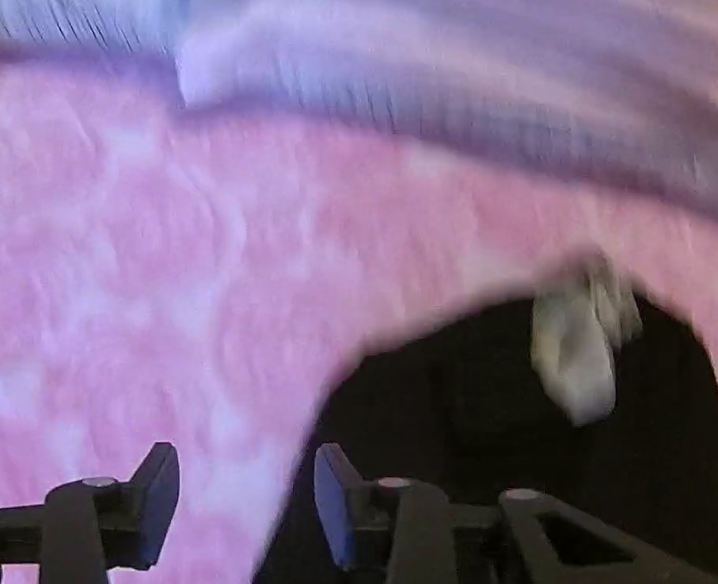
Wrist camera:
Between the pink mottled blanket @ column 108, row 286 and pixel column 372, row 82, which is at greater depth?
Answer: Looks like pixel column 372, row 82.
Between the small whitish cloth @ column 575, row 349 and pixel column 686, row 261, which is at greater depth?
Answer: Looks like pixel column 686, row 261.
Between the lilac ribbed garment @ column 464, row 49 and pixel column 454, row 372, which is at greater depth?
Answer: Looks like the lilac ribbed garment @ column 464, row 49.
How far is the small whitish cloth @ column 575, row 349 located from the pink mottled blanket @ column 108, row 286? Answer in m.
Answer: They're about 0.341 m apart.
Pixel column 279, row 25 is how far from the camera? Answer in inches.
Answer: Estimated at 17.7 in.
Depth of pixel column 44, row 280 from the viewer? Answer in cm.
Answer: Around 37.7 cm.
